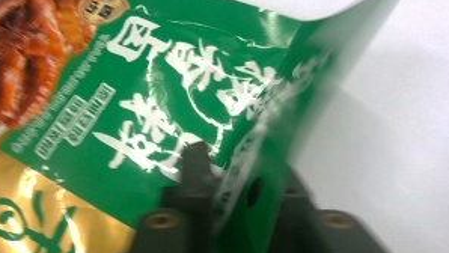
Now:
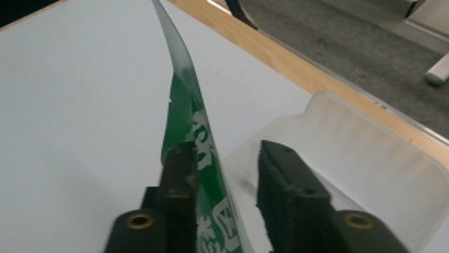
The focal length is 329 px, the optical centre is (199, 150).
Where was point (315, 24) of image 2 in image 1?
out of view
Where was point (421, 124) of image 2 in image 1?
out of view
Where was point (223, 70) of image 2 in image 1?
out of view
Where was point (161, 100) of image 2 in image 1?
out of view
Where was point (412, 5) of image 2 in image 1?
out of view
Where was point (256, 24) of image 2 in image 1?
out of view
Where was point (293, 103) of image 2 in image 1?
out of view
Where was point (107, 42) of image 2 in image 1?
out of view
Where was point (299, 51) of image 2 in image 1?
out of view
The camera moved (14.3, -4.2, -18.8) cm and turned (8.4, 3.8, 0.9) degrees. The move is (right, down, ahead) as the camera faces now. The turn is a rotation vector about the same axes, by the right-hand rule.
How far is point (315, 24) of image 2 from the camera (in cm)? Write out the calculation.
Match in image 1: out of view, so can't triangulate
Depth by eye ≈ 144.2 cm
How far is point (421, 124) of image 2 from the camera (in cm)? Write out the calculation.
Match in image 1: out of view, so can't triangulate
Depth by eye ≈ 114.4 cm
